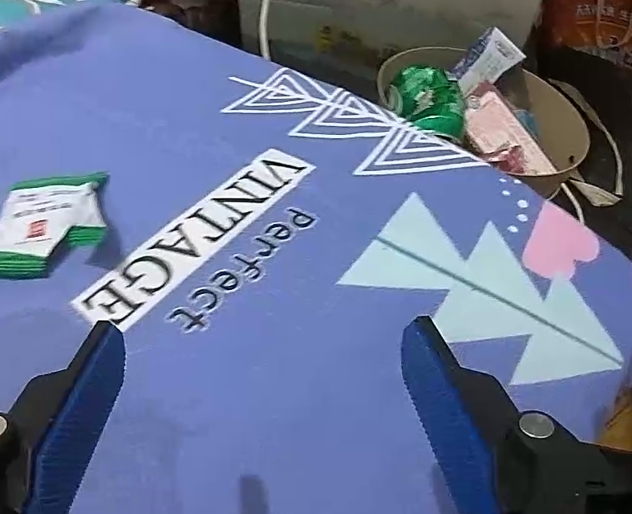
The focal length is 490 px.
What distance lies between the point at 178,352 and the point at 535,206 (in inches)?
9.44

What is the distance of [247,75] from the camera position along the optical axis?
41.0cm

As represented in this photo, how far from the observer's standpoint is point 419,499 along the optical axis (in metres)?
0.186

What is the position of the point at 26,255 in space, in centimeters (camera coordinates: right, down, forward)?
(-15.9, 0.2, 23.9)

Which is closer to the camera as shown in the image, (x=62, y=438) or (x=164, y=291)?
(x=62, y=438)

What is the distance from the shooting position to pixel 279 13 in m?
0.608

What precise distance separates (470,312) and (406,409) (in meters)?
0.068

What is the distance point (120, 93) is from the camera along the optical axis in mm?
380

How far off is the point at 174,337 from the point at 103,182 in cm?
13.3

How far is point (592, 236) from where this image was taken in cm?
29.4

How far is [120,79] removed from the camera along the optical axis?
1.300ft

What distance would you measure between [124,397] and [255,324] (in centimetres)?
7.2

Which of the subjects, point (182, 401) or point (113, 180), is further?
point (113, 180)

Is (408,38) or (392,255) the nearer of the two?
(392,255)

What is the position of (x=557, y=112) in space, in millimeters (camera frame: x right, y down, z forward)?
(261, -146, 464)

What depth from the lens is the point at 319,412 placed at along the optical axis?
0.210 metres

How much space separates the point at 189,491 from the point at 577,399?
0.188m

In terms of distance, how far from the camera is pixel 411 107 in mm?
441

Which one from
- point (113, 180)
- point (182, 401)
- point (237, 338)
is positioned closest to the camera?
point (182, 401)

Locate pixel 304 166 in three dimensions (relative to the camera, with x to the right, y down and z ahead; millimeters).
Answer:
(-7, -60, 321)

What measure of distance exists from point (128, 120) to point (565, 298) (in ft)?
1.089

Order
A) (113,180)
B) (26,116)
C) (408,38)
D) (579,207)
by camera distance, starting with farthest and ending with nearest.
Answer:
(579,207) → (408,38) → (26,116) → (113,180)

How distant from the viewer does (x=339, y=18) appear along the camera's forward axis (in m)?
0.583
